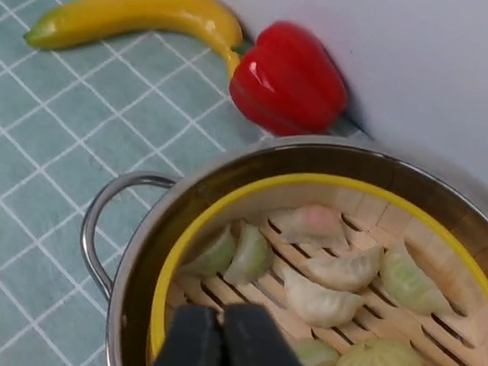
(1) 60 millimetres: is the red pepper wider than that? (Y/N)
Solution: Y
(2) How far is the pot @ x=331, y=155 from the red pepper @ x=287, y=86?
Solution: around 72 millimetres
